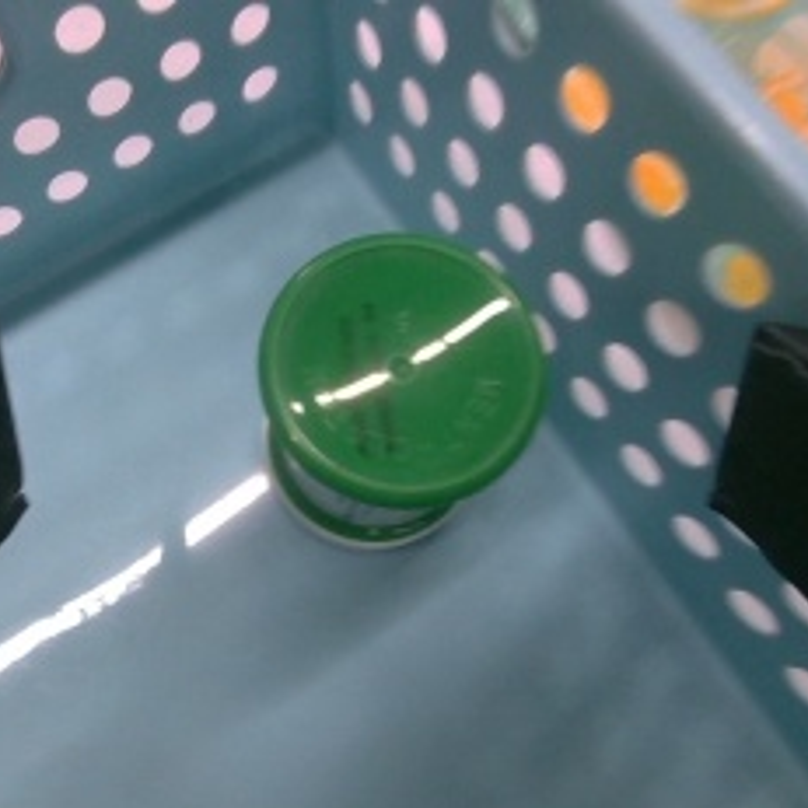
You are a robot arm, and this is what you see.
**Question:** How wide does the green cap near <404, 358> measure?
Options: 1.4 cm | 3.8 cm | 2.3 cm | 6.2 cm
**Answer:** 3.8 cm

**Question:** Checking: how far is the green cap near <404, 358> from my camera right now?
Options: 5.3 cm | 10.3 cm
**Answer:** 10.3 cm

